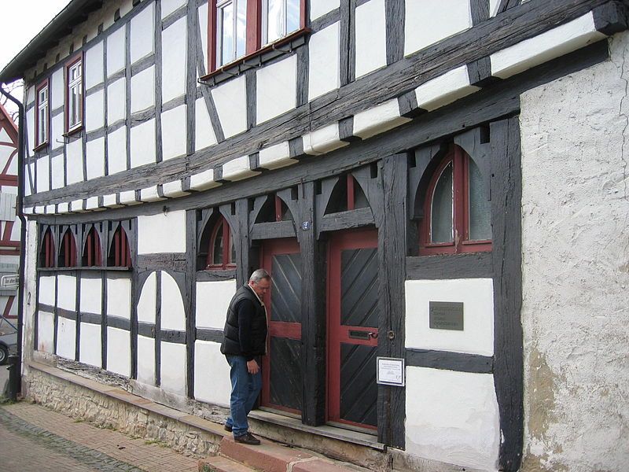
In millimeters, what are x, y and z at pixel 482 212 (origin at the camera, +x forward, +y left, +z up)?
(4625, -1127, 161)

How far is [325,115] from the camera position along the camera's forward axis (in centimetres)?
576

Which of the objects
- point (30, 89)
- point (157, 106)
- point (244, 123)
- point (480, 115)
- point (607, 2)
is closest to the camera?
point (607, 2)

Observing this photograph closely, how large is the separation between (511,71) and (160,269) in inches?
229

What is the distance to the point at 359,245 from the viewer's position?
5773 mm

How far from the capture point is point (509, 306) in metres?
4.16

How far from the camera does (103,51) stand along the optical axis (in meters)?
10.4

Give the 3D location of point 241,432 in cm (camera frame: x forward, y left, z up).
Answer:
(625, 66, -178)

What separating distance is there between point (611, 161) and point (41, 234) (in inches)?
460

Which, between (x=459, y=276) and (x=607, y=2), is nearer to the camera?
(x=607, y=2)

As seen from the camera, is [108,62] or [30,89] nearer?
[108,62]

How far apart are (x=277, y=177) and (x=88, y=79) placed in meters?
5.70

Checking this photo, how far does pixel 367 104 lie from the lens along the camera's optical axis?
5281 mm

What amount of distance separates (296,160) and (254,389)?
7.09ft

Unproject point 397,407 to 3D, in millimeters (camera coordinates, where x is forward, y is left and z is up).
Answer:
(5020, -604, -1252)

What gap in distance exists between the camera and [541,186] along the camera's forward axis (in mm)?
3986

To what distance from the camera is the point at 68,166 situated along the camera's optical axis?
11.5 meters

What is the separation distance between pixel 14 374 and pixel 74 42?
6.30 m

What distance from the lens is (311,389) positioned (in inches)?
235

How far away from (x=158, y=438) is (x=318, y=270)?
3.78m

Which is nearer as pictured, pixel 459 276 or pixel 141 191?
pixel 459 276

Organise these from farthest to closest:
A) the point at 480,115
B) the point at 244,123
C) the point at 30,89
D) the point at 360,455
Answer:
the point at 30,89
the point at 244,123
the point at 360,455
the point at 480,115

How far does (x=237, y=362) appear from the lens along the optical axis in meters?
6.29
